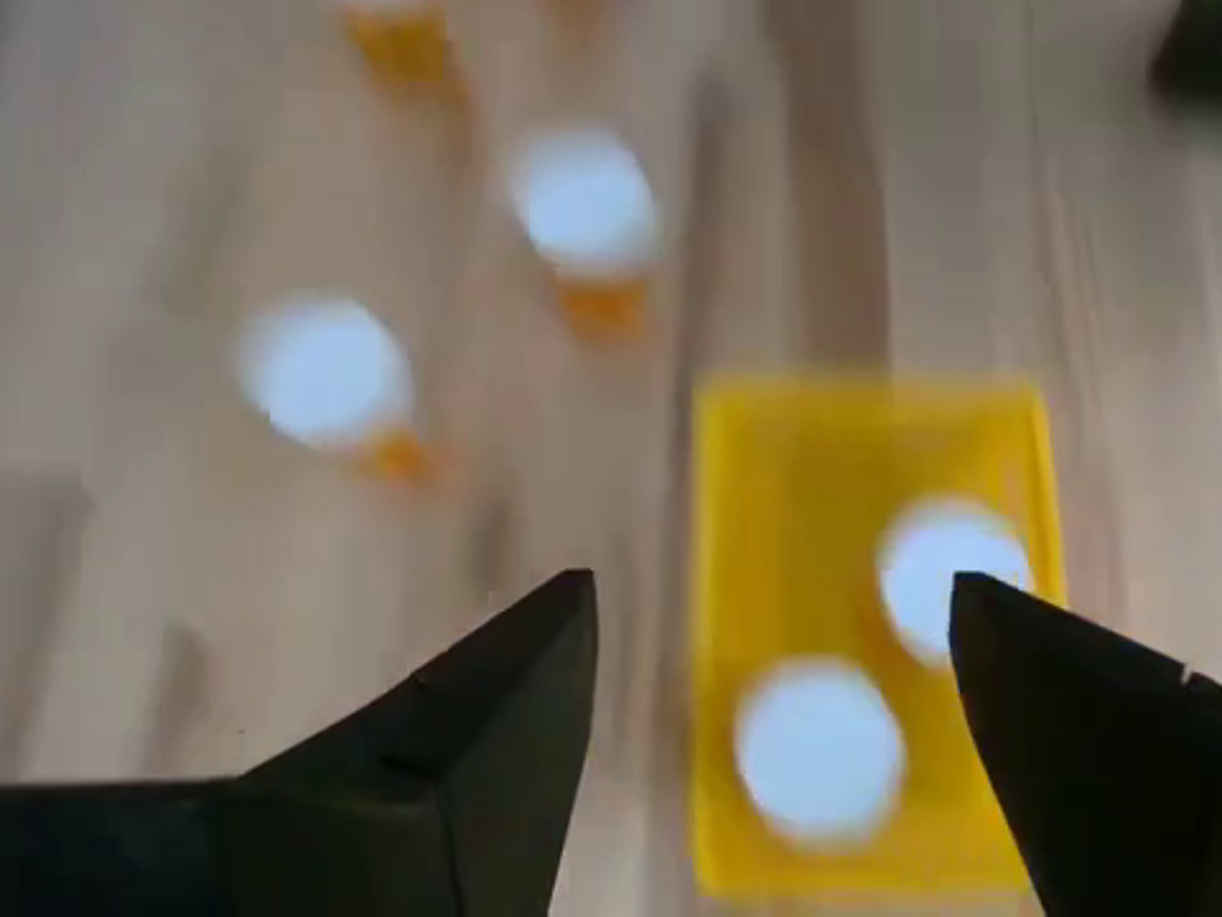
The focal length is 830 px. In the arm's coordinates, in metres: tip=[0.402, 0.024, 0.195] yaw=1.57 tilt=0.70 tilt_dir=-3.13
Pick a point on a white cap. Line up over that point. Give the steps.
White cap: at (821, 734)
Going straight down, the gripper lands at: (751, 682)
Offset right in the picture ≈ 0.019 m
Offset up in the picture ≈ -0.014 m
Picture right, in the arm's axes = (cos(yaw), sin(yaw)) = (cos(1.57), sin(1.57)) = (0.001, 1.000)
Picture up, in the arm's axes = (-sin(yaw), cos(yaw)) = (-1.000, 0.001)
Move = offset right × picture right + offset up × picture up = 0.019 × (0.001, 1.000) + (-0.014) × (-1.000, 0.001) = (0.014, 0.019) m
Goal = tip + move = (0.402, 0.024) + (0.014, 0.019) = (0.416, 0.043) m
Length of the move = √(0.014² + 0.019²) = 0.024 m
Lined up to begin with (within 0.02 m)? 0.024 ≥ 0.02, so no
